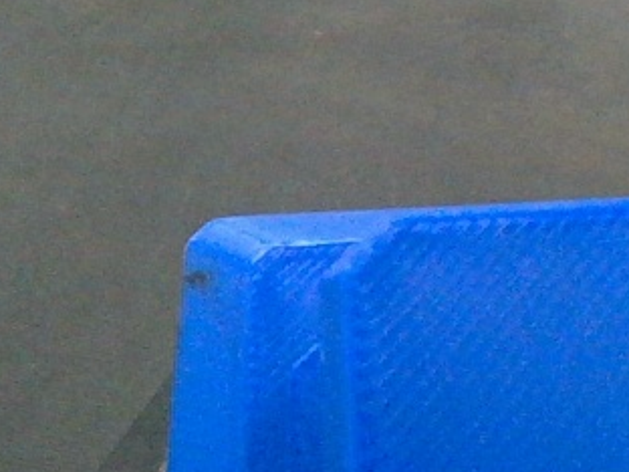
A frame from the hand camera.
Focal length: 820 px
**Question:** Tell me the depth offset from the spot at (x=619, y=299) to the spot at (x=420, y=29).
A. 616 mm B. 342 mm
**Answer:** A

**Question:** Give me the depth of the spot at (x=138, y=120).
A. 1129 mm B. 598 mm
**Answer:** B

**Question:** Given the spot at (x=484, y=380) and the spot at (x=176, y=146), return the one farther from the camera.
A. the spot at (x=484, y=380) B. the spot at (x=176, y=146)
**Answer:** B

**Question:** For this image, determine the depth of the spot at (x=511, y=372).
A. 43 mm B. 94 mm C. 64 mm D. 140 mm
**Answer:** C

**Question:** Tell me if the spot at (x=220, y=43) is beyond 400 mm from the camera.
A. No B. Yes
**Answer:** B

**Question:** Determine the distance from the spot at (x=619, y=299) to the spot at (x=420, y=29).
A. 645 mm B. 442 mm C. 302 mm
**Answer:** A

**Question:** Measure the spot at (x=220, y=43) to the spot at (x=176, y=146), straight line.
A. 152 mm B. 261 mm
**Answer:** A

